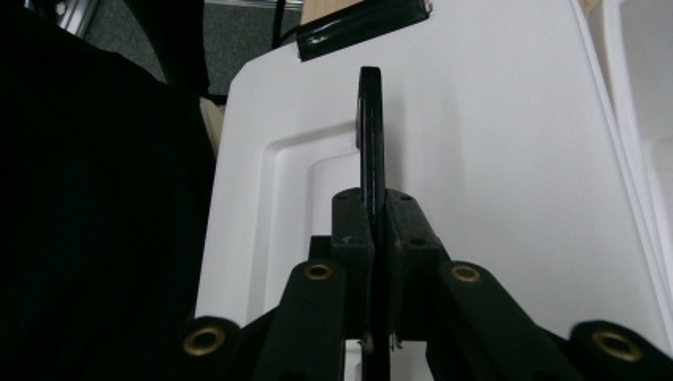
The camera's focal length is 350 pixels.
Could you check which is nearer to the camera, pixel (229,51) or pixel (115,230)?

Pixel (115,230).

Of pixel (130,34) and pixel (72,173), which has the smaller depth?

Pixel (72,173).

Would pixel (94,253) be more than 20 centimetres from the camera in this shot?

Yep.

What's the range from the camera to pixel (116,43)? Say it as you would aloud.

One hundred eight centimetres.

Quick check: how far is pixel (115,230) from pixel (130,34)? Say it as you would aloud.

One hundred ten centimetres.

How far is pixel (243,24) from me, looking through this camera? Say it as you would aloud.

One hundred nine centimetres.

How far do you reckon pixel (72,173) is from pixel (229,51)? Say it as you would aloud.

Ninety-two centimetres.

